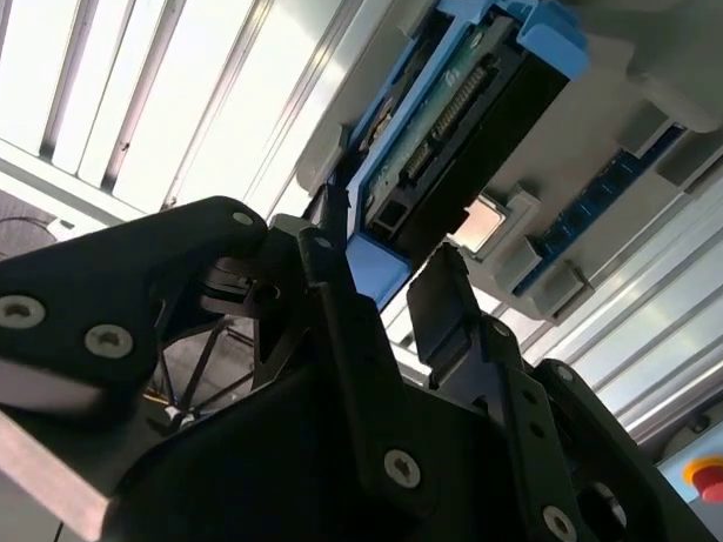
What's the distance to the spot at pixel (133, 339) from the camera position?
Somewhere near 6.7 centimeters.
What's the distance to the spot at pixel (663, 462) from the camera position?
Somewhere near 39.0 centimeters.
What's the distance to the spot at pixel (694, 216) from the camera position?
Somewhere near 30.6 centimeters.
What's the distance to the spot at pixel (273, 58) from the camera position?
Somewhere near 25.9 centimeters.
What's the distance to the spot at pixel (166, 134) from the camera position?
Somewhere near 28.3 centimeters.
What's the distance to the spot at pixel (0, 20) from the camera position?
Somewhere near 25.0 centimeters.
